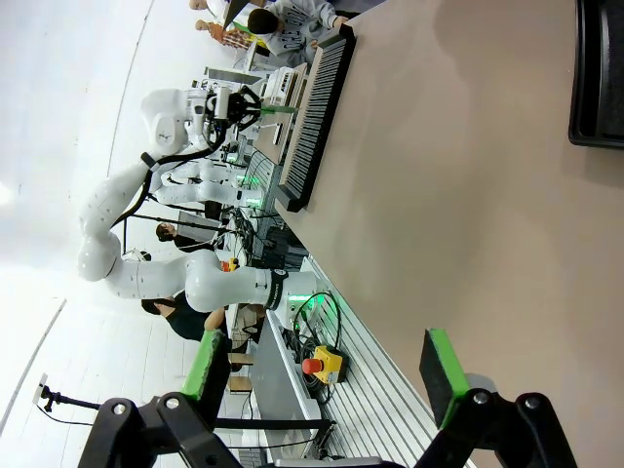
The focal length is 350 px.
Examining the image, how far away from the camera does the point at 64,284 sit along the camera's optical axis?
374.3cm

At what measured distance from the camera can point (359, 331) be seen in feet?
2.688

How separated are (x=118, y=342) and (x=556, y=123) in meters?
3.928

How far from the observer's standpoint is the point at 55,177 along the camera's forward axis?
156.52 inches

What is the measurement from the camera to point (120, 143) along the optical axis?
420.7 centimetres

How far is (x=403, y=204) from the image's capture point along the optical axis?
0.489m

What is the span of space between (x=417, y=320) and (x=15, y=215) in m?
5.811

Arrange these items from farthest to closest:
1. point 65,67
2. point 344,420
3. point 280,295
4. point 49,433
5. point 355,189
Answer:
point 65,67, point 49,433, point 280,295, point 344,420, point 355,189

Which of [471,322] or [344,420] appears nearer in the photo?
[471,322]

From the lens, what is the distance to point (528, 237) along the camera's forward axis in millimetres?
281

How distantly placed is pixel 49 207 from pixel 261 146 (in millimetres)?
3817

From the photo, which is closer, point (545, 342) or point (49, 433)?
point (545, 342)

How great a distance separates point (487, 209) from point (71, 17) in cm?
545.1

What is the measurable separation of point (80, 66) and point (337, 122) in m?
4.747

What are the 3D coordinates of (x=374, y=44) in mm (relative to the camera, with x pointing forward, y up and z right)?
(653, 414, 129)

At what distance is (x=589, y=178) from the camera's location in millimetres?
224

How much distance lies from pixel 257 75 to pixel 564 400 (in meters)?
2.397

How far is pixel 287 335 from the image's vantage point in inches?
46.15

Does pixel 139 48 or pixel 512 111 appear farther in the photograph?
pixel 139 48

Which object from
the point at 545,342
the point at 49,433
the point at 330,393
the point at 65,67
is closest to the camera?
the point at 545,342

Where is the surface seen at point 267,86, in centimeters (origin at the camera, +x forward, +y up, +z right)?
(247.7, 117.3, -34.8)

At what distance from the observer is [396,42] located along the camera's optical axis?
571 mm

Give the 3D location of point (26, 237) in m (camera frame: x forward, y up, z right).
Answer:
(4.075, 0.052, -4.367)
